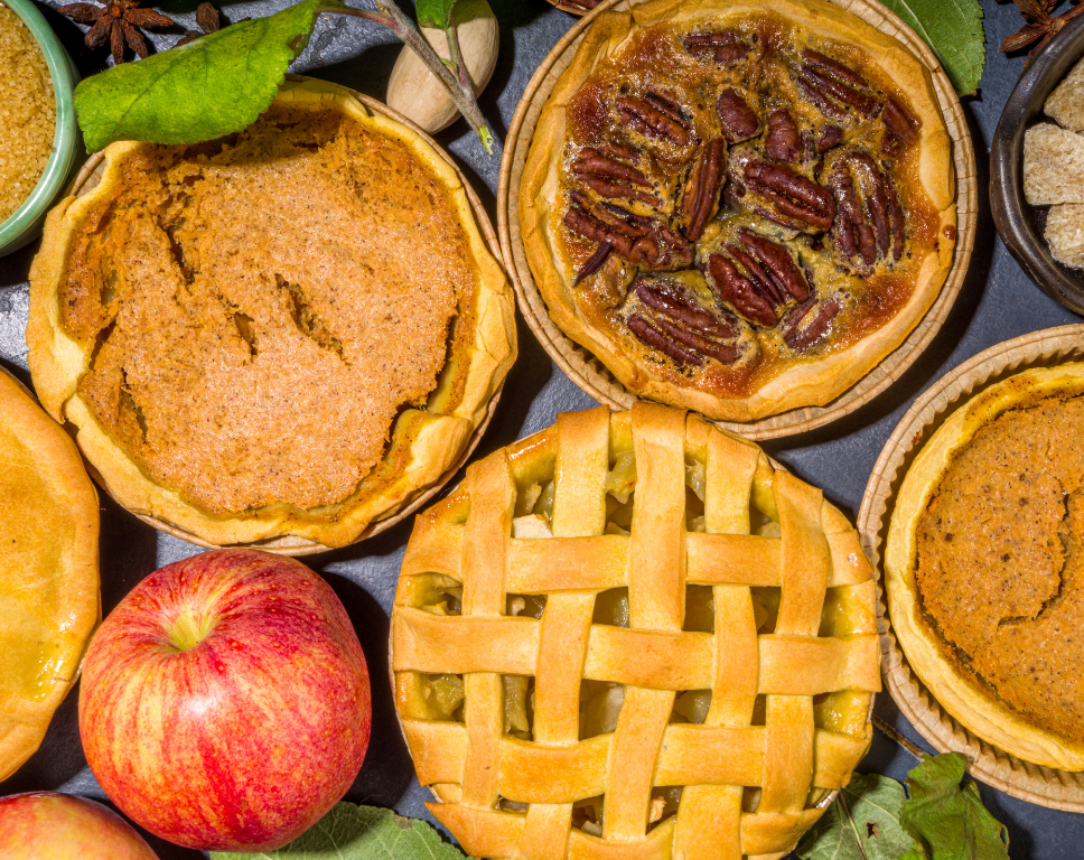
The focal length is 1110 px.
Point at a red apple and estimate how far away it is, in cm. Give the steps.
Location: (225, 702)
Edge pixels: (189, 846), (263, 554)
Size in the image = sqrt((263 - 189)^2 + (846 - 554)^2) = 301 px
True size ≈ 7.3 cm
Distance = focal length * true size / size in the image = 1110 * 7.3 / 301 = 26.9 cm
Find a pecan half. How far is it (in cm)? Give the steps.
Location: (628, 233)
Edge pixels: (569, 207), (691, 261)
Size in the image = sqrt((691 - 569)^2 + (261 - 207)^2) = 133 px
True size ≈ 3.5 cm
Distance = focal length * true size / size in the image = 1110 * 3.5 / 133 = 29.2 cm
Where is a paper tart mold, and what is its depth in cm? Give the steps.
Location: (410, 428)
Edge pixels: (40, 394), (514, 334)
Size in the image = sqrt((514 - 40)^2 + (394 - 334)^2) = 478 px
True size ≈ 12.4 cm
Distance = focal length * true size / size in the image = 1110 * 12.4 / 478 = 28.8 cm
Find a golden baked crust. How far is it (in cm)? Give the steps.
Location: (272, 323)
Edge pixels: (30, 366), (504, 279)
Size in the image = sqrt((504 - 30)^2 + (366 - 279)^2) = 482 px
True size ≈ 12.7 cm
Distance = focal length * true size / size in the image = 1110 * 12.7 / 482 = 29.2 cm
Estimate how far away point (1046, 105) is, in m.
0.300
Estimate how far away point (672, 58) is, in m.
0.297
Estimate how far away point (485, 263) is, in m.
0.291
